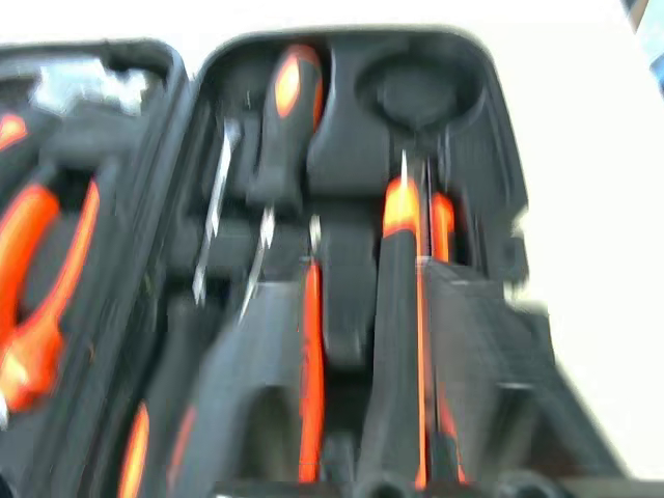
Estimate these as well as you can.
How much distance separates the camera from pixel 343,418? 13.8 centimetres
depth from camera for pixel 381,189 17.1 centimetres
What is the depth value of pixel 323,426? 13.7 centimetres
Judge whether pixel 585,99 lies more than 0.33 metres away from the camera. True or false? false
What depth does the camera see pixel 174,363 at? 14.2 centimetres
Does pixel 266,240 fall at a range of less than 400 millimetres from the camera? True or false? true
